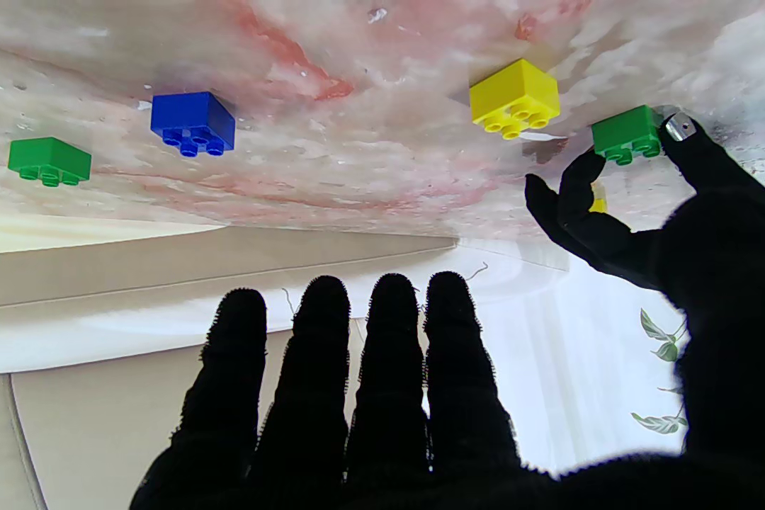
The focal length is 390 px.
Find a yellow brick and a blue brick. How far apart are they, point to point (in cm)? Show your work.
Yellow brick: pixel (513, 95), depth ≈ 18.2 cm
Blue brick: pixel (193, 122), depth ≈ 19.9 cm
Difference in the image plane ≈ 16.0 cm
Depth difference = 19.9 − 18.2 = 1.7 cm
Straight-line distance = √(difference in the image plane² + depth difference²) = √(16.0² + 1.7²) = 16.1 cm
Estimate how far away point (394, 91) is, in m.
0.21
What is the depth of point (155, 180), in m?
0.33
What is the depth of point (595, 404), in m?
0.71
